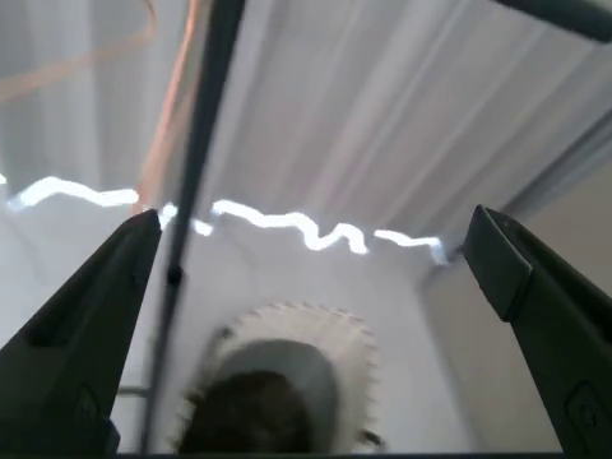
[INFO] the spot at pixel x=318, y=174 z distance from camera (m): 1.35
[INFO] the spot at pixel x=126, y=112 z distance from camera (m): 1.07
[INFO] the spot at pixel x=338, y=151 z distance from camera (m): 1.27
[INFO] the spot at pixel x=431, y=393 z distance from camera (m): 1.36
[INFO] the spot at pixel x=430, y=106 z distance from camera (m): 1.17
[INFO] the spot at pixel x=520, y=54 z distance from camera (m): 1.07
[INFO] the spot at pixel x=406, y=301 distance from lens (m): 1.54
